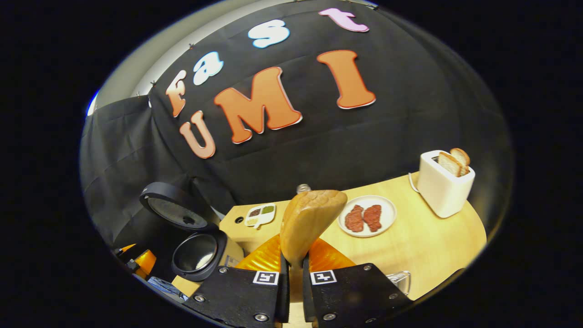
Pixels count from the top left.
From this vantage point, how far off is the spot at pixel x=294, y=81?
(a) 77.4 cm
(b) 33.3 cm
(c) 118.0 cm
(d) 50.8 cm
(d) 50.8 cm
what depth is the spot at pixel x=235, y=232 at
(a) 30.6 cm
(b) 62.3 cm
(b) 62.3 cm
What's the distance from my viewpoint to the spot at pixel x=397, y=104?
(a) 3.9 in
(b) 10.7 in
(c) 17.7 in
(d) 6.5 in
(c) 17.7 in
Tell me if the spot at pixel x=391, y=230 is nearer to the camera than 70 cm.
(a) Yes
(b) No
(a) Yes
